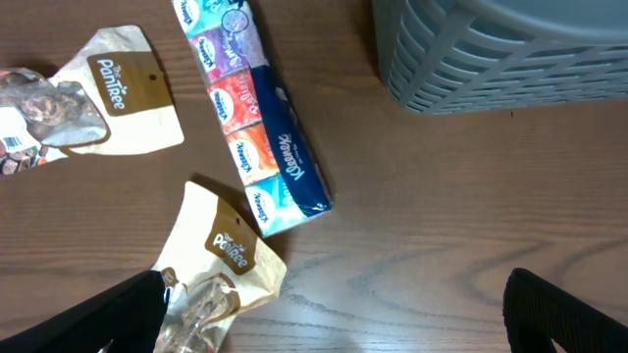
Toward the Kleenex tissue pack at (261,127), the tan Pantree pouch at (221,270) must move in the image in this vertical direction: up.
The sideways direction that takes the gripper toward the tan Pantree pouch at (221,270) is left.
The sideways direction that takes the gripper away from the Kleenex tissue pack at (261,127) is right.
